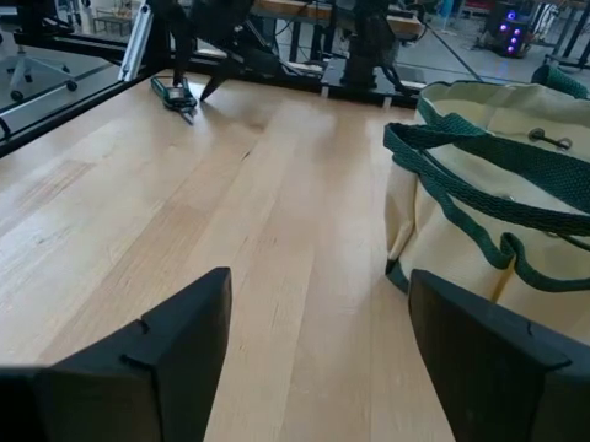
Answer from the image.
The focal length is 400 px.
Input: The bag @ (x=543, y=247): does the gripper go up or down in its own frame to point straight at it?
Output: down
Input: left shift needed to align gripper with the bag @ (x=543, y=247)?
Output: no
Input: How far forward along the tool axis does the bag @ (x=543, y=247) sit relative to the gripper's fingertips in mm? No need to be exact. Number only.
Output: 73
